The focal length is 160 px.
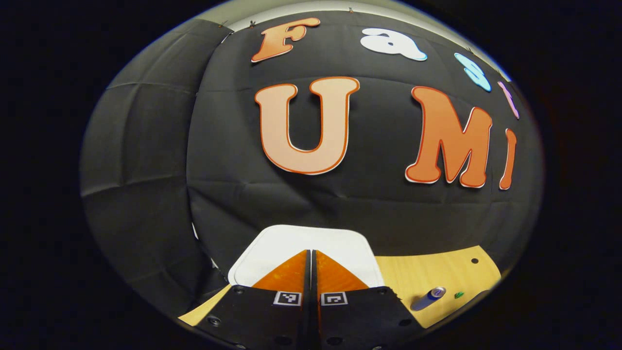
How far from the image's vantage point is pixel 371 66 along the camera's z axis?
1.165 feet

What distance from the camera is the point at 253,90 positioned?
1.620ft

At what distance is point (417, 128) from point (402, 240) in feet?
1.446

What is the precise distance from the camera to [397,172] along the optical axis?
413 mm

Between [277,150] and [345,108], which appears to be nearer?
[345,108]

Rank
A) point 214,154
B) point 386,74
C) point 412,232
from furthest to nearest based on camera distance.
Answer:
point 214,154 → point 412,232 → point 386,74

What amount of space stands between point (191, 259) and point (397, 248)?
36.86 inches

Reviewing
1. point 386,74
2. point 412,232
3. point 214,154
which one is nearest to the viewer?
point 386,74

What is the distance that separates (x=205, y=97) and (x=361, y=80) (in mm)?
633

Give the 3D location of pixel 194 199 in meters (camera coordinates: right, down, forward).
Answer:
(-0.524, 0.112, 0.556)

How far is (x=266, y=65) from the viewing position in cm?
45.9

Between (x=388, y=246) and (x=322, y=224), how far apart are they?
27.8 centimetres

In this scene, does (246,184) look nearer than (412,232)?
No

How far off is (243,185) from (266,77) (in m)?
0.491

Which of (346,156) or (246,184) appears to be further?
(246,184)

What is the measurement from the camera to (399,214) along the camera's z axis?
44.0 cm

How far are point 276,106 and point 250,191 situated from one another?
1.217 ft

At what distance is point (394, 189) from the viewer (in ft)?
1.404

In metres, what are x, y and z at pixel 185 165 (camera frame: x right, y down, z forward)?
(-0.544, -0.061, 0.522)

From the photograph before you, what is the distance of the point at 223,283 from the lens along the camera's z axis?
2.066 ft

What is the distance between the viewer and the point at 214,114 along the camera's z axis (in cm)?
50.1

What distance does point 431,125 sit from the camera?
333 mm

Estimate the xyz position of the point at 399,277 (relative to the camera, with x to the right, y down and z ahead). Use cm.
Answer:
(33.9, 43.2, 40.1)
